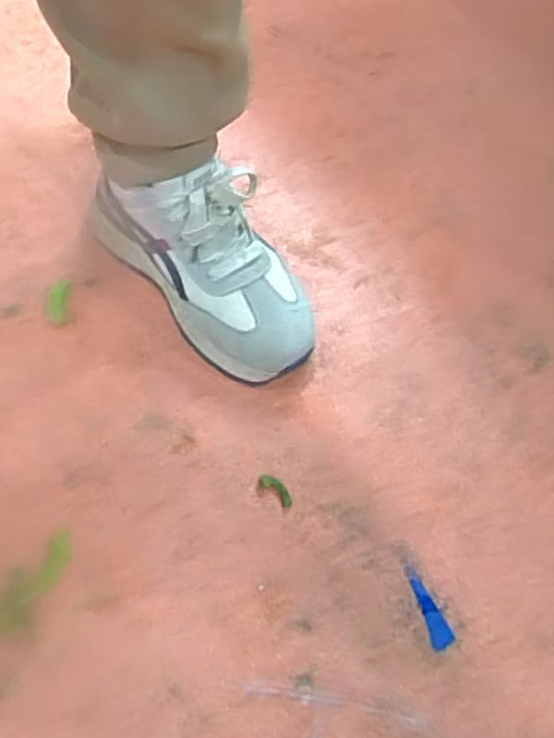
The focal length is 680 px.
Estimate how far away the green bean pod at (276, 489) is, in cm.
47.5
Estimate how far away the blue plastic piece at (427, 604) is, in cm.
43.4
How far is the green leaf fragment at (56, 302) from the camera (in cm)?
56.3
